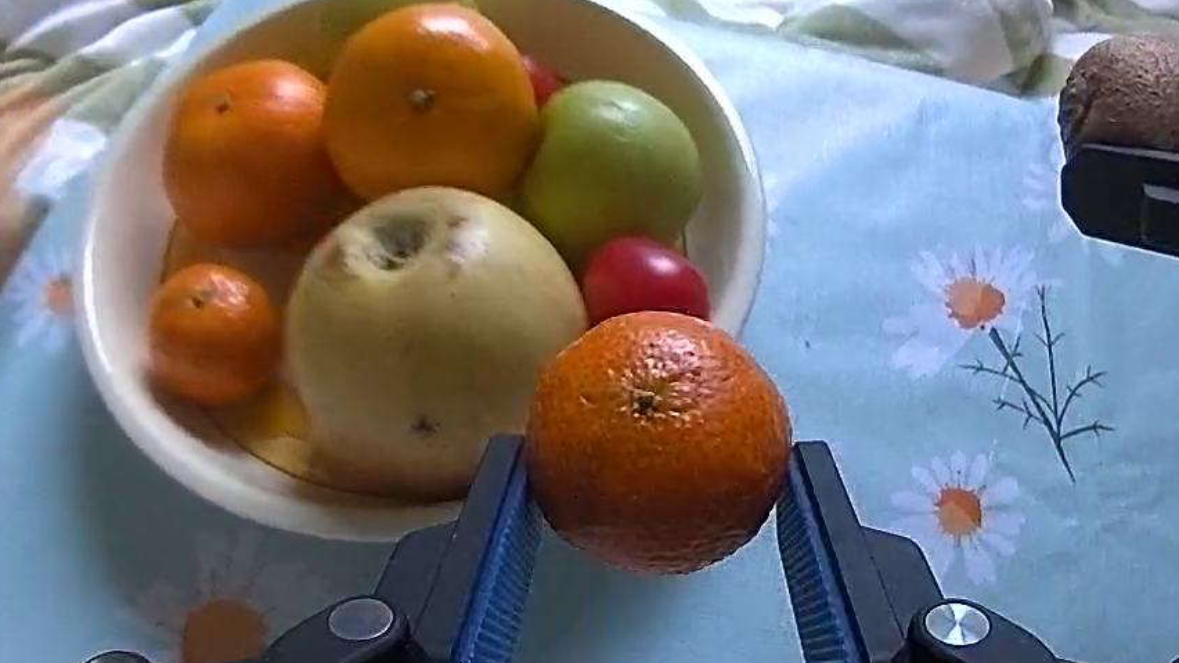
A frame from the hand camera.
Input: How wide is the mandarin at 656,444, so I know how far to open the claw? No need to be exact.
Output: about 35 millimeters
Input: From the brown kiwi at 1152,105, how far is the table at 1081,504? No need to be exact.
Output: about 132 millimeters
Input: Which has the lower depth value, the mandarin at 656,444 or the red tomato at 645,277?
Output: the mandarin
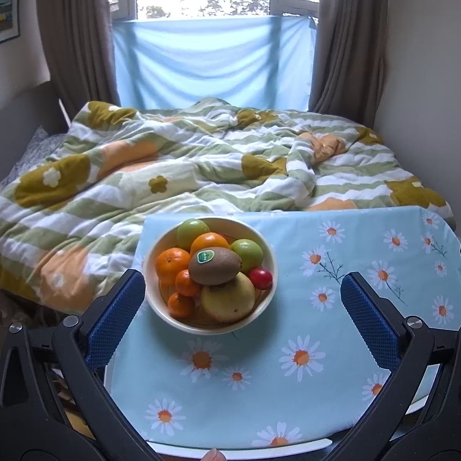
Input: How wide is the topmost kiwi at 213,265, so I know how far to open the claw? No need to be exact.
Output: about 64 millimeters
